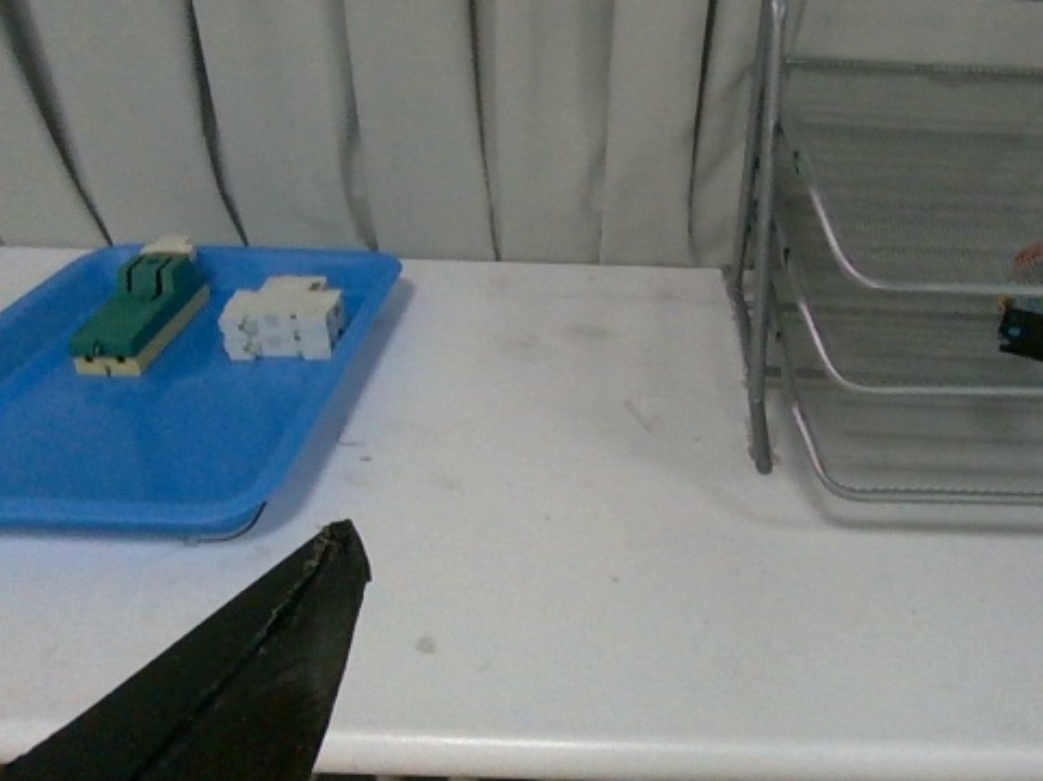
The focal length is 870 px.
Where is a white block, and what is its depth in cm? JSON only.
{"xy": [284, 319], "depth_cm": 60.9}
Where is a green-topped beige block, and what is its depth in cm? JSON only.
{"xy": [141, 310], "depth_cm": 62.0}
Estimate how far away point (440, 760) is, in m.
0.361
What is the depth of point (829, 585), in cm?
45.1
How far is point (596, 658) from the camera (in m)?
0.408
